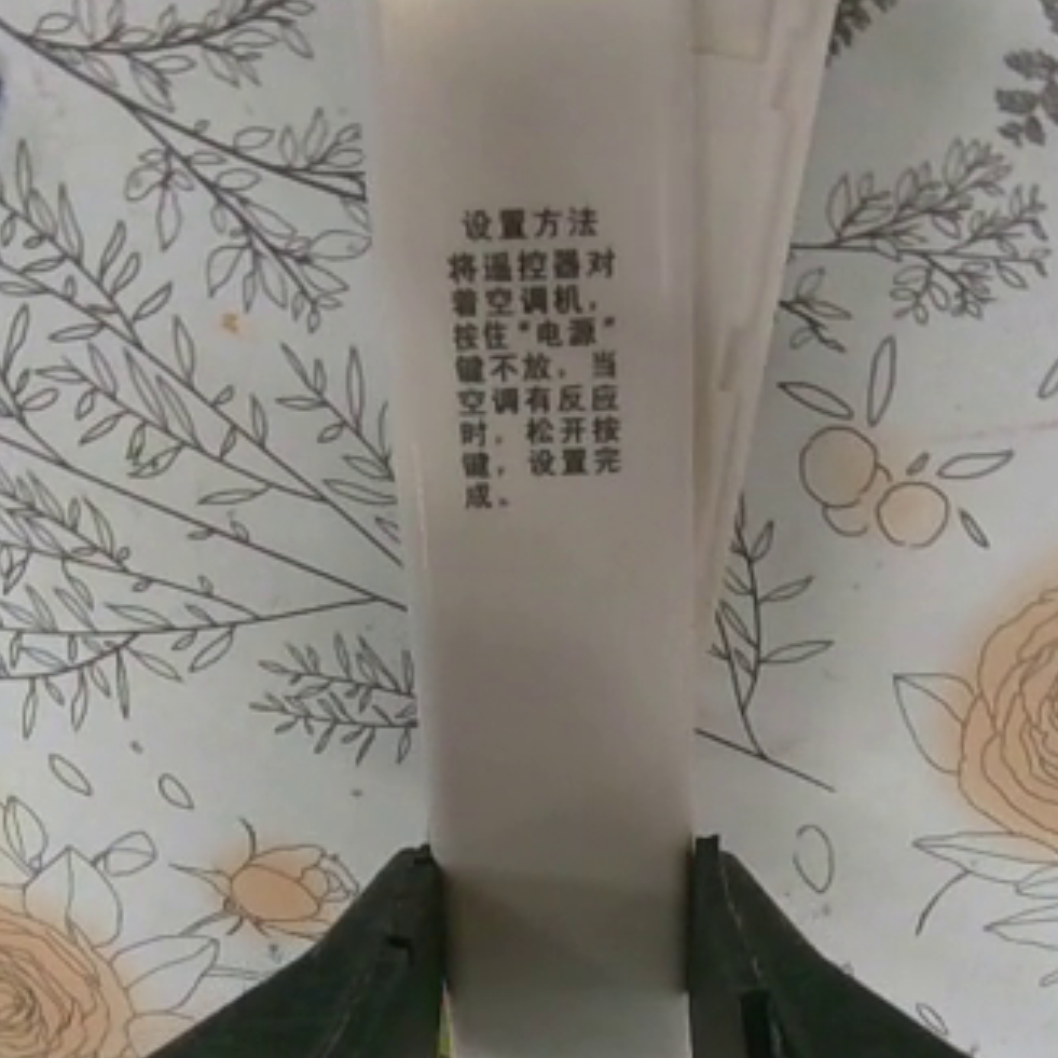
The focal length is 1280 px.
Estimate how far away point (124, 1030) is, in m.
0.203
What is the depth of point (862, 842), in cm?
17.0
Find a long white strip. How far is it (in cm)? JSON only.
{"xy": [529, 53], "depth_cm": 10.5}
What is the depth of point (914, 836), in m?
0.169
